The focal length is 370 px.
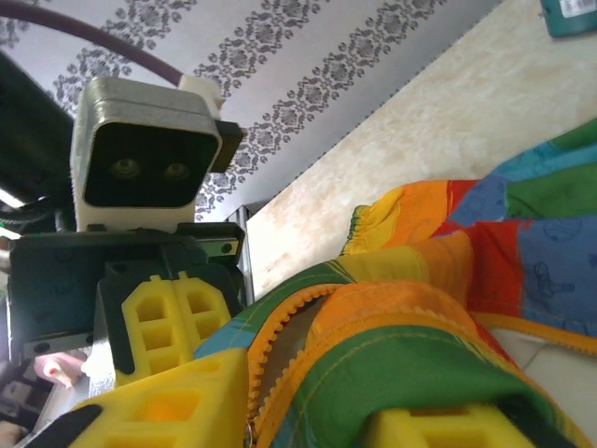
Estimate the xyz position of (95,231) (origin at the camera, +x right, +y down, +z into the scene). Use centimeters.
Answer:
(-8.5, 0.1, 15.2)

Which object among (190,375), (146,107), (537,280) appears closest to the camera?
(190,375)

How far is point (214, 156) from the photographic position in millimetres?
141

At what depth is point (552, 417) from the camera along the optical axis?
6.1 centimetres

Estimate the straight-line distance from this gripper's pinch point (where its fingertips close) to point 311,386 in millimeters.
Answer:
14

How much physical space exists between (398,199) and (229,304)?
0.970ft

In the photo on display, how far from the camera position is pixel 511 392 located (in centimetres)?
6.2

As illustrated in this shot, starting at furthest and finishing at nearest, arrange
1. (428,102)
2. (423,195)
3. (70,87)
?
(70,87) > (428,102) > (423,195)

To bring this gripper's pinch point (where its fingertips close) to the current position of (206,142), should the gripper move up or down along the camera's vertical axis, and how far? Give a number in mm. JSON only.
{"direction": "up", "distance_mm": 67}

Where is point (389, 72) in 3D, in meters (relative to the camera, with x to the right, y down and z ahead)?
(0.166, -0.285, 0.669)

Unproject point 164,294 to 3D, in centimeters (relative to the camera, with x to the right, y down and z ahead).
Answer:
(-5.1, 2.5, 13.8)

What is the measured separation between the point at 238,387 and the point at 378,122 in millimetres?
561

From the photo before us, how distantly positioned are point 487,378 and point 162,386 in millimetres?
60

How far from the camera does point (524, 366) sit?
232 millimetres

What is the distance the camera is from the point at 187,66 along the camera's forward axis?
2.003 feet

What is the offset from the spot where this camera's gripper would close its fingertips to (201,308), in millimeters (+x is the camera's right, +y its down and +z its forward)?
(-39, -3, 52)

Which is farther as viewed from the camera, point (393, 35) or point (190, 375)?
point (393, 35)

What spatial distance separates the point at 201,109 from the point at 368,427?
0.378 ft

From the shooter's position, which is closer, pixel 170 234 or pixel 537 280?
pixel 170 234

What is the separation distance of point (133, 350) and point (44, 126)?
5.17 inches

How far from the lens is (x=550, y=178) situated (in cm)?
24.3

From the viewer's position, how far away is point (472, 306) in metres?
0.262

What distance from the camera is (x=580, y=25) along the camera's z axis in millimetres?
385

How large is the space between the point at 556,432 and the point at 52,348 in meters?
0.181

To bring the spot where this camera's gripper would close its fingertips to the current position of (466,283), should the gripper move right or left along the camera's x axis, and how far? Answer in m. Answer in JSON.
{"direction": "right", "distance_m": 0.112}

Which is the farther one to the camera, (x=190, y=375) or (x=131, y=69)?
(x=131, y=69)

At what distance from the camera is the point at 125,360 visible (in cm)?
11.6
